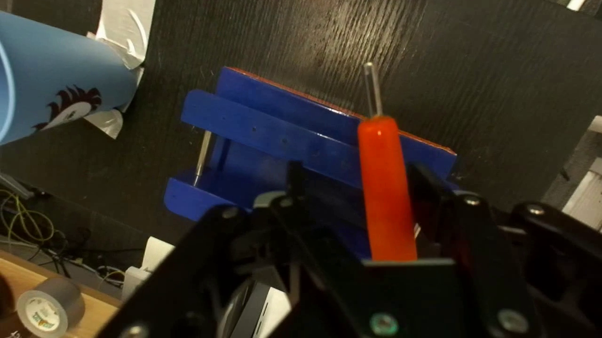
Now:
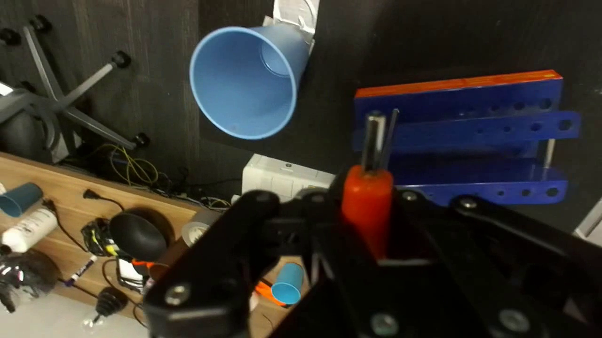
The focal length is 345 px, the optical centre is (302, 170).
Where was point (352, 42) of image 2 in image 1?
[184, 77]
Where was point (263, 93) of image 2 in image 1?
hidden
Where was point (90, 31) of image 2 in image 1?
hidden
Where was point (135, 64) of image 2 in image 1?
hidden
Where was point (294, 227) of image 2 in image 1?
on the gripper
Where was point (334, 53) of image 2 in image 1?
[165, 86]
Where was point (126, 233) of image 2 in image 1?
out of view
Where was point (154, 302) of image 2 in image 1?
on the gripper
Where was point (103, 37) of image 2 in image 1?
hidden
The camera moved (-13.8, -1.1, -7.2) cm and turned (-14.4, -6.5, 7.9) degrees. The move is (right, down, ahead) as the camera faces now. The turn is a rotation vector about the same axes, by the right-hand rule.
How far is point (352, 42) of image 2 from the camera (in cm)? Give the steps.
Match in image 1: (184, 77)
Lens distortion: small
With the camera's turn undone = (184, 77) rotated by (14.4, 6.5, -7.9) degrees = (198, -3)
Shift in x = 198 - 352 = -154 px
Pixels from centre = 198 - 302 = -104 px
Depth = (focal length · move right - pixels from centre · move ahead) / shift = (345 · (-13.8) - (-104) · (-7.2)) / (-154) = (-4761 - 748.8) / (-154) = -5509.8 / (-154) = 35.8 cm
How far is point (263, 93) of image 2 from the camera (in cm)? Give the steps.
Match in image 1: hidden, so can't triangulate
Depth ≈ 35.5 cm
